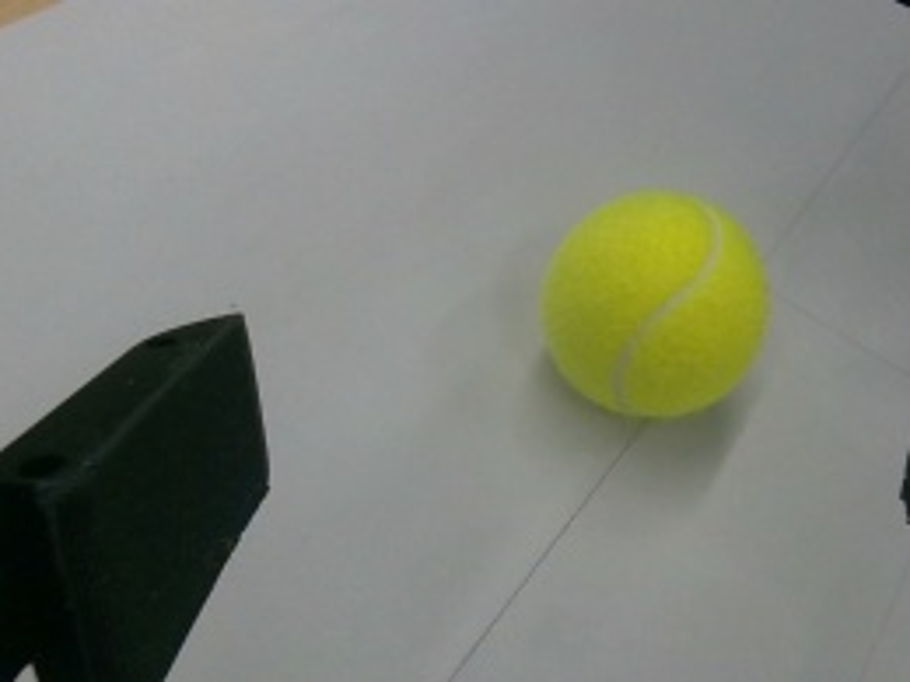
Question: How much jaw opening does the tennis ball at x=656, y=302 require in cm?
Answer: About 6.3cm, judging by the image.

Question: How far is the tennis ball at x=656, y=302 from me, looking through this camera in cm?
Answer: It's 20.0cm away.

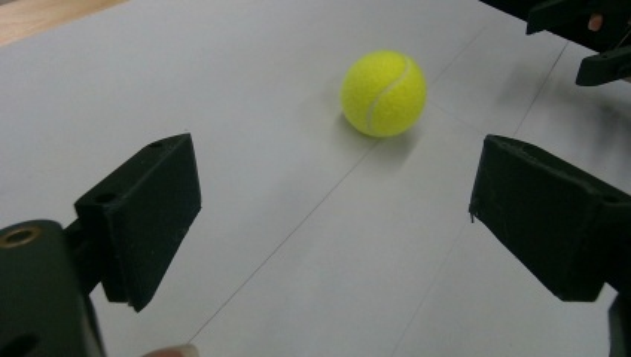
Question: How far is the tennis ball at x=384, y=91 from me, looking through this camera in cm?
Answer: It's 22.9cm away.

